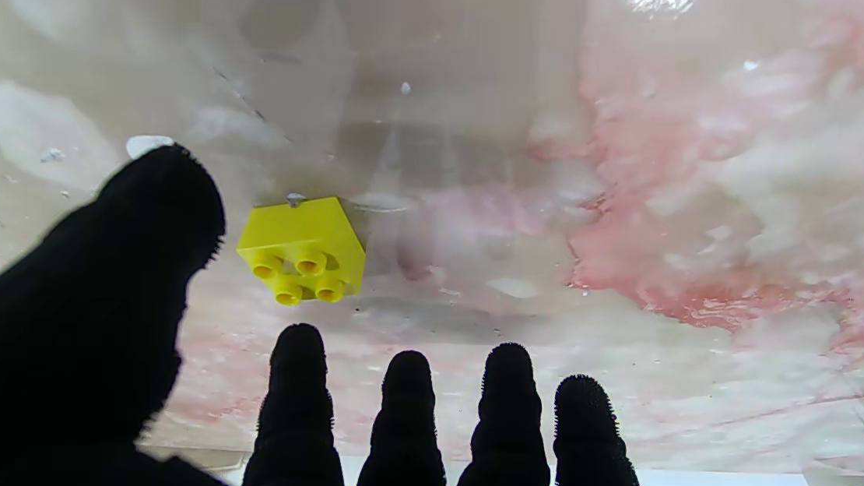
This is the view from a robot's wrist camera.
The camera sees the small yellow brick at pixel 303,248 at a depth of 139 mm.
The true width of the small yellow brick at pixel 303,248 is 46 mm.
